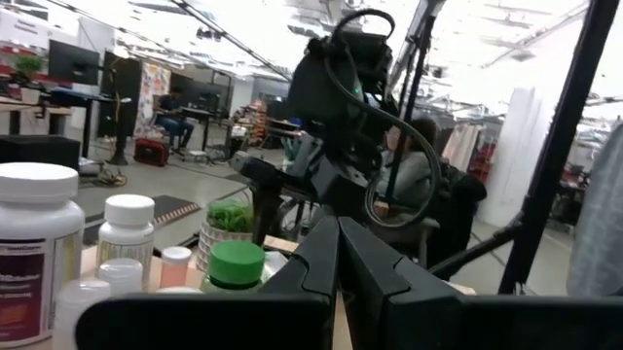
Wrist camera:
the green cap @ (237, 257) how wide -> 4.0 cm
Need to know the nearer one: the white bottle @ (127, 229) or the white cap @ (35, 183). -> the white cap
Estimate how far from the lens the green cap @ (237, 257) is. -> 24.3 cm
